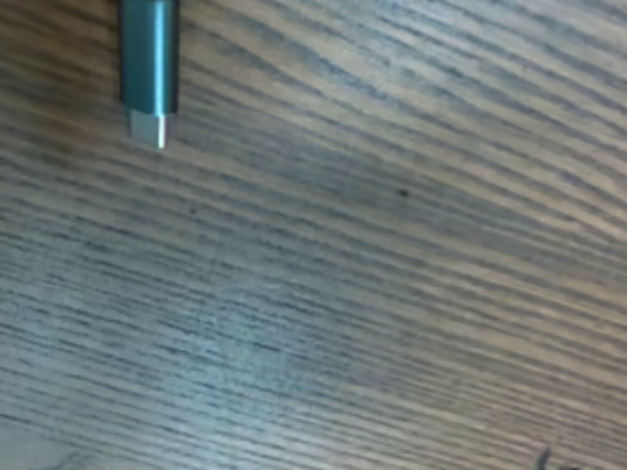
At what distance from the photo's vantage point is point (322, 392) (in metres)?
0.159

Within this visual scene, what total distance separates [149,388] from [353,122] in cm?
7.7

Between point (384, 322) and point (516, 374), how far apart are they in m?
0.035

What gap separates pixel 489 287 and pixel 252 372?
2.21 inches

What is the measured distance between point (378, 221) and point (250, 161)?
0.097ft

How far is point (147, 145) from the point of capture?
0.130 m

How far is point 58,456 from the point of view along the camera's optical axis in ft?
0.523

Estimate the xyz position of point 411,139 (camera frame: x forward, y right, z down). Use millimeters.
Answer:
(136, 19, -19)

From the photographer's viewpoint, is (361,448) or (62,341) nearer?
(62,341)

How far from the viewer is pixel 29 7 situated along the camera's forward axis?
11.7cm

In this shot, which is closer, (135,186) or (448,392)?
(135,186)

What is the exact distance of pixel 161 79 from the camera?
0.118m

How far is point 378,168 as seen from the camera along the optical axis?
0.137m

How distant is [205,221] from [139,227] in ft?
0.045

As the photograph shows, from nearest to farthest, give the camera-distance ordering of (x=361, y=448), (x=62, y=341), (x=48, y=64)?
(x=48, y=64)
(x=62, y=341)
(x=361, y=448)

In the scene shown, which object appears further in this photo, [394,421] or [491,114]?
[394,421]

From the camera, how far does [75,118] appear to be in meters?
0.126

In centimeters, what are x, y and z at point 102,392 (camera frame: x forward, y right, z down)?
(15.3, -5.0, 3.7)

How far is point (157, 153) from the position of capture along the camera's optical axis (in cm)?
13.1

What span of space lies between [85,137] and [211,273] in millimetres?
39

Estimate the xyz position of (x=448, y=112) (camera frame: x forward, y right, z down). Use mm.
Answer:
(134, 25, -23)

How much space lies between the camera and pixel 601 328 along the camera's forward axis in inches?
6.29

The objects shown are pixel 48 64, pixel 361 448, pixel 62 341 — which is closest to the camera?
pixel 48 64
